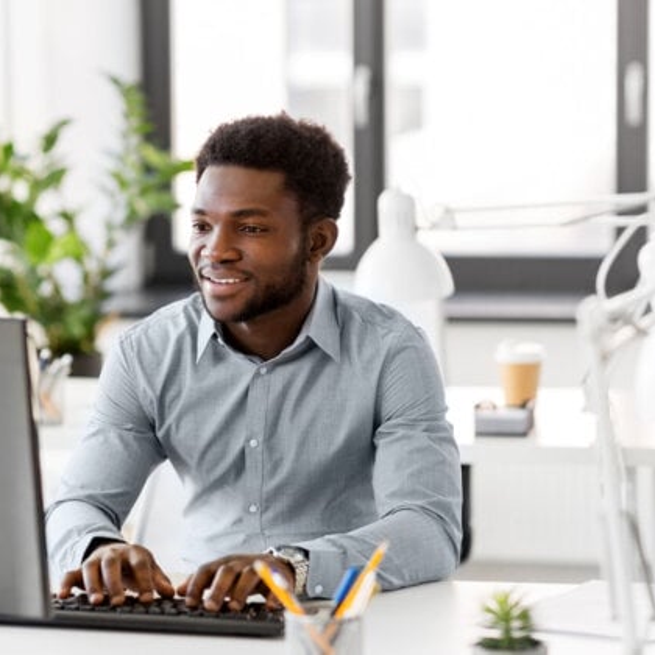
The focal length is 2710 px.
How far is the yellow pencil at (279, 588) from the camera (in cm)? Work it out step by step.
Edges: (259, 560), (296, 615)
True size across the view: about 7.8 cm
Size in pixels = sqrt((296 - 259)^2 + (615 - 560)^2) = 66 px
Depth = focal length * true size / size in pixels = 2710 * 7.8 / 66 = 320.3 cm
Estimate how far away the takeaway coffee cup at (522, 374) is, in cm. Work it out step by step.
Edges: (519, 341), (519, 407)
True size across the view: about 12.9 cm
Size in pixels = 407 - 341 = 66 px
Depth = focal length * true size / size in pixels = 2710 * 12.9 / 66 = 529.7 cm
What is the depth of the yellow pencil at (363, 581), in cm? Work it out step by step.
Edges: (388, 543), (337, 619)
True size across the view: about 10.7 cm
Size in pixels = sqrt((388 - 337)^2 + (619 - 543)^2) = 92 px
Depth = focal length * true size / size in pixels = 2710 * 10.7 / 92 = 315.2 cm
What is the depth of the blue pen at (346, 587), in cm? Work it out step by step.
Edges: (356, 565), (334, 605)
True size across the view: about 5.3 cm
Size in pixels = sqrt((356 - 334)^2 + (605 - 565)^2) = 46 px
Depth = focal length * true size / size in pixels = 2710 * 5.3 / 46 = 312.2 cm
